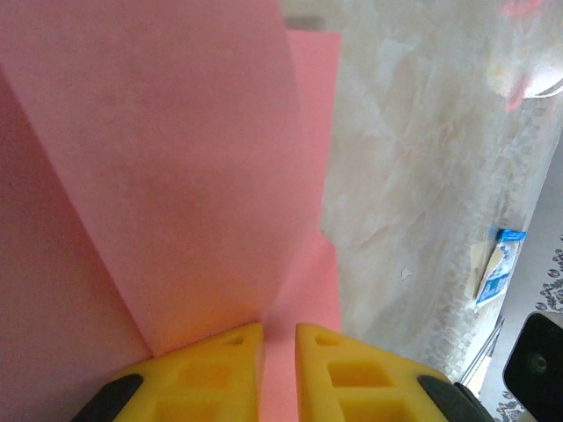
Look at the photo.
> nearer the camera? the surface at (288, 400) or the surface at (257, 227)
the surface at (257, 227)
> What's the distance from my viewpoint to the surface at (76, 120)? Answer in inches.
2.0 inches
> Quick one: depth of the surface at (122, 378)? Answer in inches.
2.5 inches
> Depth of the surface at (464, 369) from the viewer? Answer in inches.
16.4 inches
> Is distance camera to the surface at (321, 185) smaller than 9.2 inches?
yes
> distance the surface at (257, 227) and the surface at (321, 185)
Answer in inches.
1.0 inches
> At what distance from the camera does the surface at (405, 172) appear? Answer in inches.
5.3 inches
